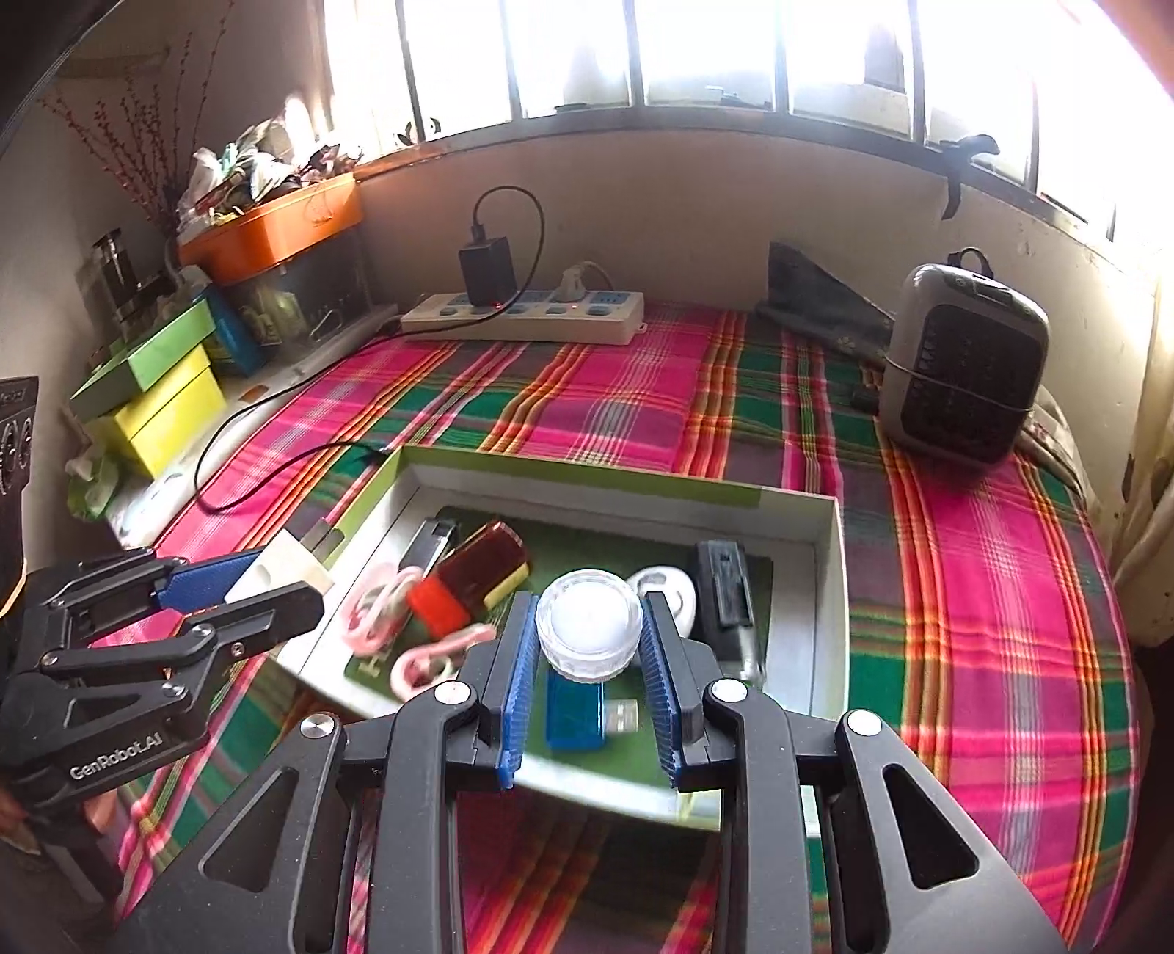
need width of the red-capped bottle
Use mm. Roughly is fine. Answer: Approximately 30mm.
How far is the red-capped bottle at (x=486, y=568) located from the box at (x=784, y=531) in mm? Roughly is fine. Answer: Approximately 144mm.
How far is the red-capped bottle from where the picture was taken in mm? Roughly is fine. Answer: Approximately 191mm.
